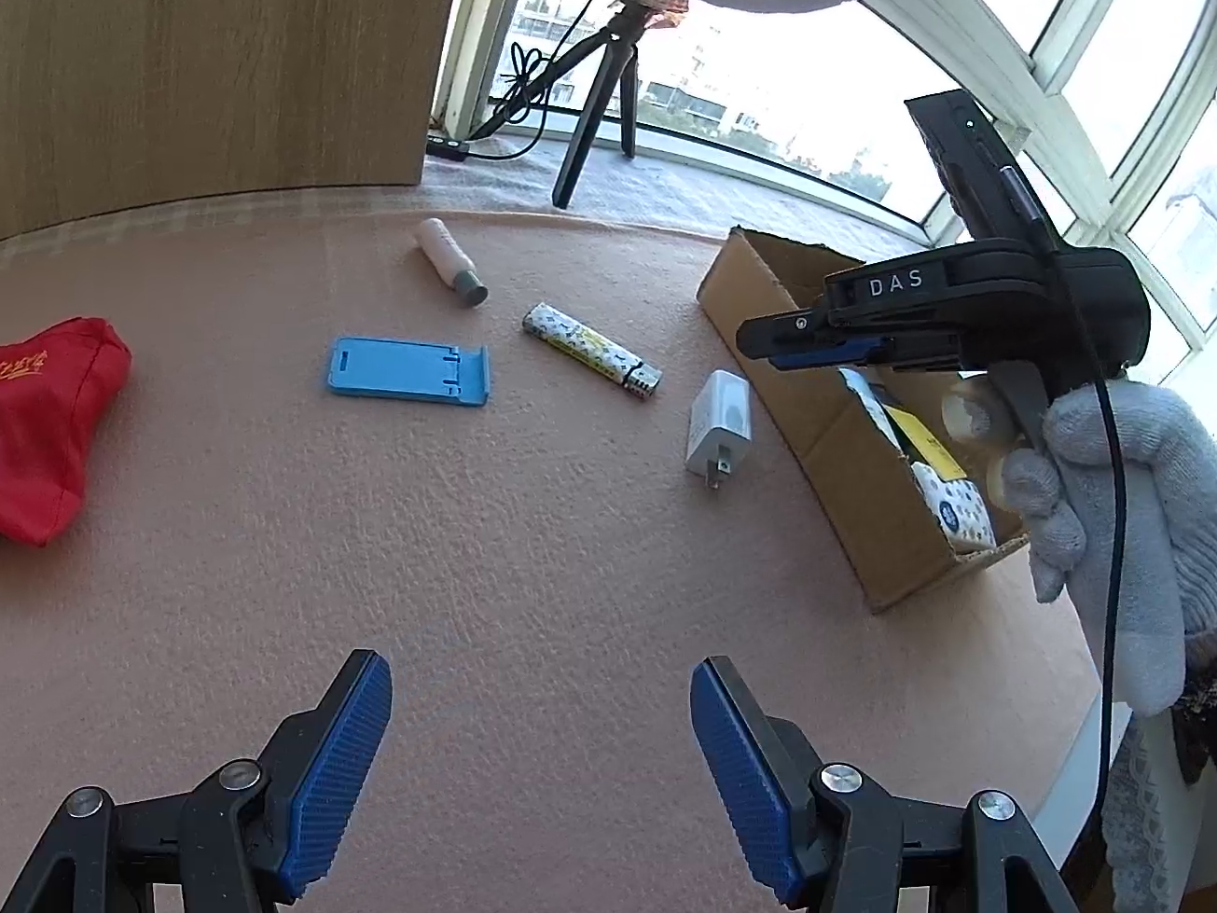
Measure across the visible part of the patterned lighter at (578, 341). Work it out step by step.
Physical size ≈ 8.2 cm
Edge pixels: (528, 313), (656, 386)
Size in pixels = √((656 − 528)² + (386 − 313)²) = 147 px
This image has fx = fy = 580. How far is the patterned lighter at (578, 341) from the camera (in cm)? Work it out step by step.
Distance = focal length × physical size / size in pixels = 580 × 8.2 / 147 = 32.4 cm
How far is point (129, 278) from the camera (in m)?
0.261
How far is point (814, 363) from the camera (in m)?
0.244
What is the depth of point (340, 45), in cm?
27.7
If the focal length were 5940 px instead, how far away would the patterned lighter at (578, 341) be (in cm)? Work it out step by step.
Distance = focal length × physical size / size in pixels = 5940 × 8.2 / 147 = 331.3 cm
